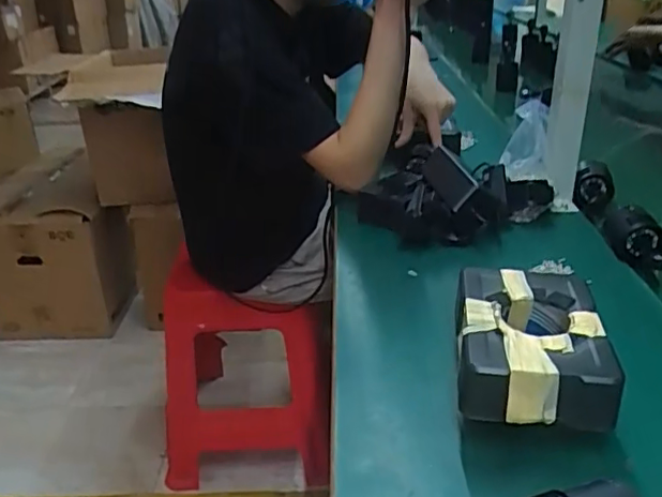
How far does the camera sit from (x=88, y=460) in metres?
1.635

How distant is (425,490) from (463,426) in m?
0.066

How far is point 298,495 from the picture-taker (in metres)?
1.398

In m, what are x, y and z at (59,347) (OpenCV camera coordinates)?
(-0.875, 0.319, 2.017)

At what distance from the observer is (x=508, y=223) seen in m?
0.870

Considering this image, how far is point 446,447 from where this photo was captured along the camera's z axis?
0.487 meters

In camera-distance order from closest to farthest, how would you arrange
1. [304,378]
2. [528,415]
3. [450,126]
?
[528,415]
[450,126]
[304,378]

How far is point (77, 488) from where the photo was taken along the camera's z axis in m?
1.587

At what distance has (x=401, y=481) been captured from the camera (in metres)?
0.464

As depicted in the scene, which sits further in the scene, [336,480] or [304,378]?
[304,378]

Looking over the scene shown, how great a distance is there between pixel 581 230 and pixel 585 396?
1.577ft

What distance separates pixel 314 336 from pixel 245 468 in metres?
0.383

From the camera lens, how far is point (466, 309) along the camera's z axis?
53.4cm

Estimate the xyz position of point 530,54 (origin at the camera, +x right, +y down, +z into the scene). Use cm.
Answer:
(74.3, -72.3, 232.8)

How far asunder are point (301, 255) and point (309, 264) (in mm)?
22

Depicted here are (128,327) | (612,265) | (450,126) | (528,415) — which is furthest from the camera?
(128,327)

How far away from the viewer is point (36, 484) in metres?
1.626

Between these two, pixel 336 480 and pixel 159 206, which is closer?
pixel 336 480

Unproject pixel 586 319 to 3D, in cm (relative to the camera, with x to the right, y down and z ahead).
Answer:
(21.0, 5.9, 51.4)

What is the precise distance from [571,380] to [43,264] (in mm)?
1874

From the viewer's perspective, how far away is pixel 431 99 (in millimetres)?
974

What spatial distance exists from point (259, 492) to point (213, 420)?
19.0cm

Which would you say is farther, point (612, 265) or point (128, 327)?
point (128, 327)
